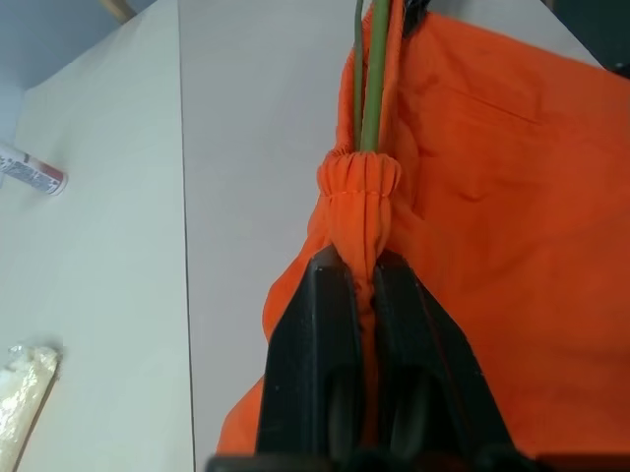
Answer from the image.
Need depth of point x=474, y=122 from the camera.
24.8 cm
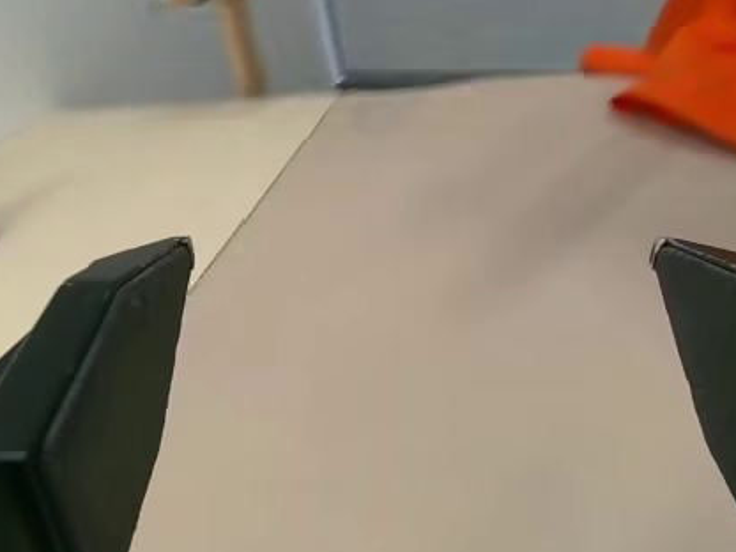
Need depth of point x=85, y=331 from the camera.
7.1 cm
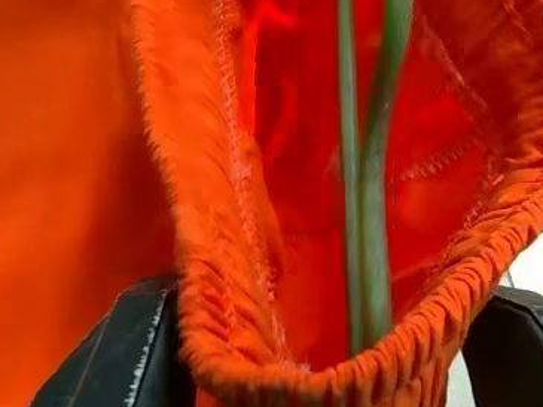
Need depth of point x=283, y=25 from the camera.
13.1 cm
